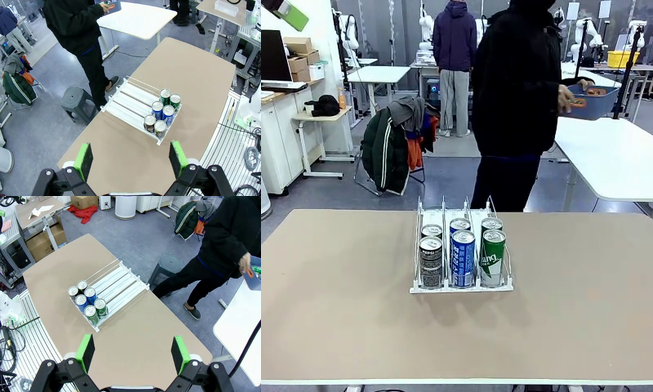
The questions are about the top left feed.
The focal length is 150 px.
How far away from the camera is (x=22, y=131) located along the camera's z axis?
186.1 centimetres

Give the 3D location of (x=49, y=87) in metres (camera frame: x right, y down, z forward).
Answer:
(-1.413, -0.194, 2.259)

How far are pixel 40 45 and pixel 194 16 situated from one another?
3707 millimetres

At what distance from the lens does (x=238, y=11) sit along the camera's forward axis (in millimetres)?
1258

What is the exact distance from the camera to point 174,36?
7.915ft

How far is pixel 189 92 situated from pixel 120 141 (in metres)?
0.474

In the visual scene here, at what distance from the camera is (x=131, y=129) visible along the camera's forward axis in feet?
2.455

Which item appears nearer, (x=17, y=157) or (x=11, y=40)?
(x=17, y=157)

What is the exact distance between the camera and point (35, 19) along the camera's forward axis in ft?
14.780

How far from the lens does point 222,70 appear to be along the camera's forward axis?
0.850 metres

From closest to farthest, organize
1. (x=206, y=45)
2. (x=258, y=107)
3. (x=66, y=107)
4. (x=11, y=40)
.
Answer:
(x=258, y=107) < (x=66, y=107) < (x=206, y=45) < (x=11, y=40)

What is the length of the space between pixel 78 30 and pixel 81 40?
0.136m

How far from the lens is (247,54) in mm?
1561

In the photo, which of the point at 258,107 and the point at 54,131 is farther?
the point at 54,131

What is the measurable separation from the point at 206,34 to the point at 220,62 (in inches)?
77.50

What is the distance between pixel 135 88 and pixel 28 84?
6.422 feet

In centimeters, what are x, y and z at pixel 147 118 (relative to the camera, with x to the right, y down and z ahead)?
(7.0, 8.8, 63.4)

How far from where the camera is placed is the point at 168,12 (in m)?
1.325

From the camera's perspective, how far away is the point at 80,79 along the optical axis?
2222 millimetres

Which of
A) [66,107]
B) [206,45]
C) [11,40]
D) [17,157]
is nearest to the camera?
[66,107]

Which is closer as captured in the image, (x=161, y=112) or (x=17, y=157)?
(x=161, y=112)

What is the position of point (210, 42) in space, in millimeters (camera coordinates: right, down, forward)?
(1429, -1018, 2238)

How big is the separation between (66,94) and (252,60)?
234.9 centimetres
